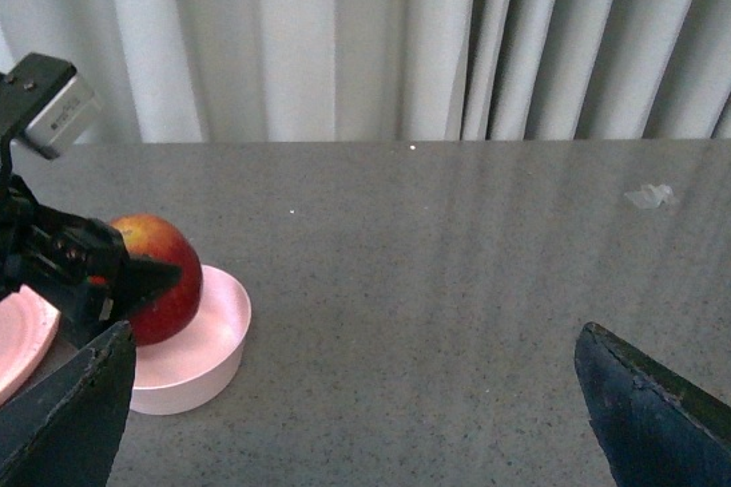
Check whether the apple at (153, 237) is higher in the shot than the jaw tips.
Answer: yes
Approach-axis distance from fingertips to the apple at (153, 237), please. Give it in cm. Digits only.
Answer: 22.0
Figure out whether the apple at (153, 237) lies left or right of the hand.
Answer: left
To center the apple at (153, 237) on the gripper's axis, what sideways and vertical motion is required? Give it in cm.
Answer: 11.3 left, 11.7 down
